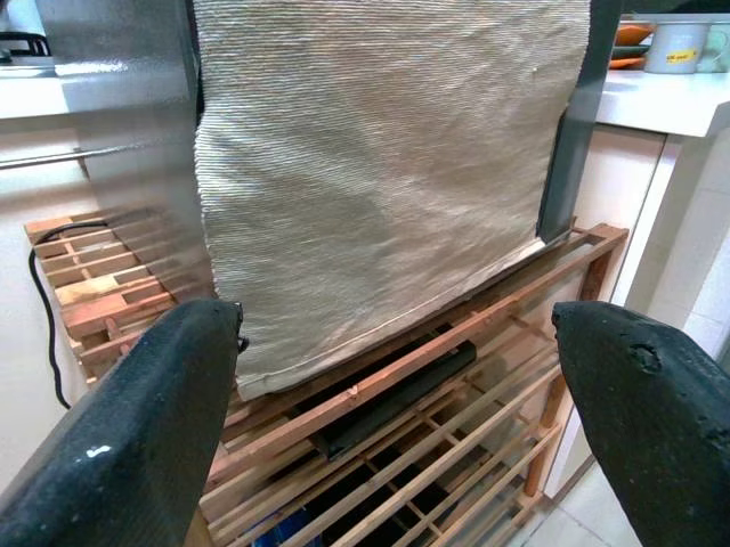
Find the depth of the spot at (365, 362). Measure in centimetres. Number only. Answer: 34.5
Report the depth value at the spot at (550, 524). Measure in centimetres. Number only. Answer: 84.2
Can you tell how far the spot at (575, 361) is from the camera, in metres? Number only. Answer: 0.092
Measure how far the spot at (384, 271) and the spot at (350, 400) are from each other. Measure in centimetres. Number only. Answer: 9.5
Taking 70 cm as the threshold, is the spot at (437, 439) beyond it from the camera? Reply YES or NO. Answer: NO
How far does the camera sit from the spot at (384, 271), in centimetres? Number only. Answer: 31.5
